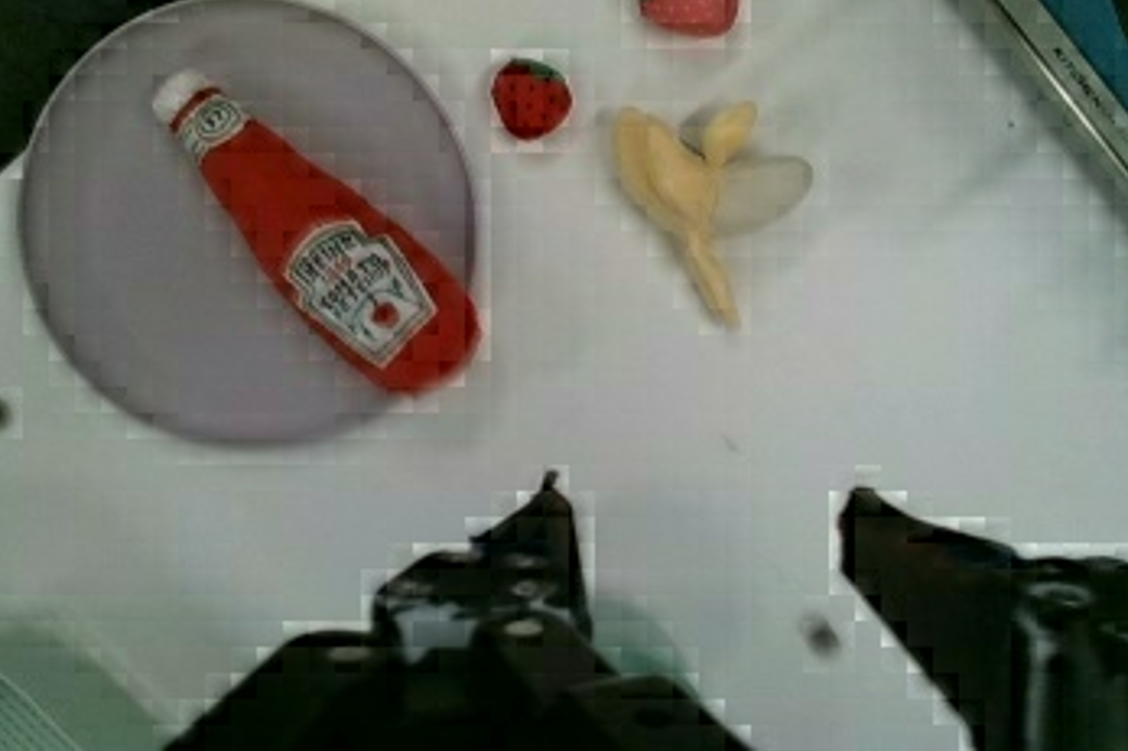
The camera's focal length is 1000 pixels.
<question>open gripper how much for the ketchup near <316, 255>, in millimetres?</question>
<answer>About 56 millimetres</answer>
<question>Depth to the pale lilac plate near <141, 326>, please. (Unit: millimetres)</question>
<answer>About 523 millimetres</answer>
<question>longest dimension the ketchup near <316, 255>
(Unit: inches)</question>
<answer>About 8.0 inches</answer>
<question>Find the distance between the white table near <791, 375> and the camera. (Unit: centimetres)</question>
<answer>About 55.8 centimetres</answer>
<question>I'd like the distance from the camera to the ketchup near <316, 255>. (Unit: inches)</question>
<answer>About 19.1 inches</answer>
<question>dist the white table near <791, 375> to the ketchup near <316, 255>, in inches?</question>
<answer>About 10.5 inches</answer>
